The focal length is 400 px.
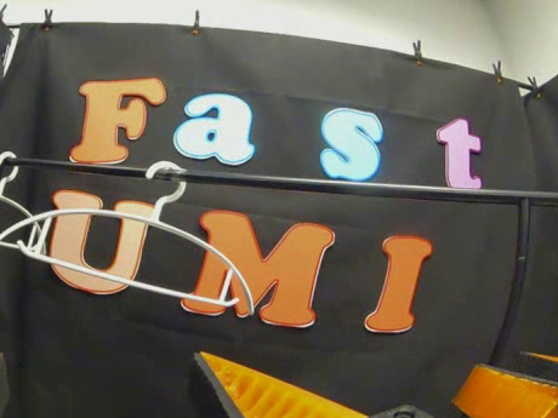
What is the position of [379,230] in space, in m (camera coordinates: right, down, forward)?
(0.275, 0.068, 1.022)

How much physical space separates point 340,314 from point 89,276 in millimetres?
682

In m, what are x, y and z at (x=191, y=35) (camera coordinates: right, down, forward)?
(-0.248, -0.643, 1.136)

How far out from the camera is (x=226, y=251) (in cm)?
98.0

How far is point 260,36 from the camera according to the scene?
3.797 feet

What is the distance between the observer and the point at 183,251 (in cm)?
98.6

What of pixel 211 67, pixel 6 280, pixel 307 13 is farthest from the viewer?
pixel 307 13

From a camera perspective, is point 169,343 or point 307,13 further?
point 307,13

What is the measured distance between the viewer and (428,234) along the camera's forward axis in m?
1.007

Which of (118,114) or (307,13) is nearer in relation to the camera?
(118,114)

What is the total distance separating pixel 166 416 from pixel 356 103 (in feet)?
3.643

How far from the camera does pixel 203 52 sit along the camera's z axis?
1119mm

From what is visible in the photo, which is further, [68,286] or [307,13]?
[307,13]

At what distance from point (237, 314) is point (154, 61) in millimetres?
890

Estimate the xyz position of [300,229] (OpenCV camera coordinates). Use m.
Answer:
(0.057, 0.060, 1.008)

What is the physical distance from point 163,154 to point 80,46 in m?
0.568

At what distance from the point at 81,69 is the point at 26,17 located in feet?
1.416

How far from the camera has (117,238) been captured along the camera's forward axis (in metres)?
0.974

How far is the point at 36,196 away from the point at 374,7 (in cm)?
222.2

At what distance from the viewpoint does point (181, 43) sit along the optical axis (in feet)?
3.691

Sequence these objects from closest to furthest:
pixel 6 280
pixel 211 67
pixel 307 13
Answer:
pixel 6 280 < pixel 211 67 < pixel 307 13

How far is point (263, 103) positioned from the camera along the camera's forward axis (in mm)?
1086

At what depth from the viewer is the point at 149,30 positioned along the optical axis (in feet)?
3.703
